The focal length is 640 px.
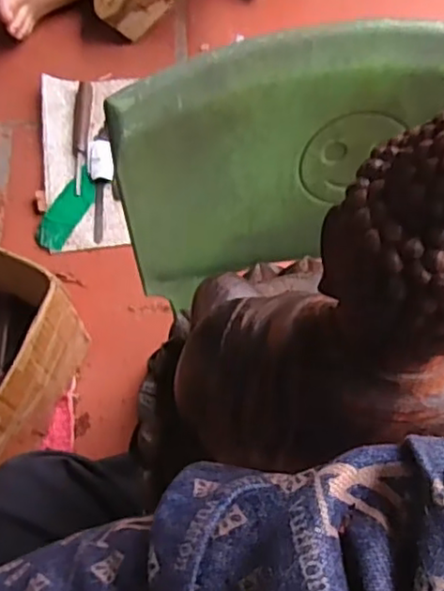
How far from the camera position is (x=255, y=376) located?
20.7 cm

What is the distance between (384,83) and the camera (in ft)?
1.172

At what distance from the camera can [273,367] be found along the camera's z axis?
203 mm

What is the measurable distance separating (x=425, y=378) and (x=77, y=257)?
2.387 ft

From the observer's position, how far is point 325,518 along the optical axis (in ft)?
0.445

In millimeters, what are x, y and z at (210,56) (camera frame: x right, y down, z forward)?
(-4, -120, 347)

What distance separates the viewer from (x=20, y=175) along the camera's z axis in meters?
0.916

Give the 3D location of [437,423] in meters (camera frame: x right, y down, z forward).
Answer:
(0.067, 0.040, 0.189)

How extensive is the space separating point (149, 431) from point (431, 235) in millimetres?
256

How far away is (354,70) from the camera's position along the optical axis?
35.3 centimetres

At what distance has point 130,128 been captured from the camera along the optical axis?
0.357m

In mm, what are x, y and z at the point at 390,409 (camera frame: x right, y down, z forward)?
(52, 35, 190)

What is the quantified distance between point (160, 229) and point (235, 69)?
4.20 inches

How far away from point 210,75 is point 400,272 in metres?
0.230

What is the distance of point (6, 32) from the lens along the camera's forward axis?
3.202ft

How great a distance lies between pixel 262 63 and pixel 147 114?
66 mm

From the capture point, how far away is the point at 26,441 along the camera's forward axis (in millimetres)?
705
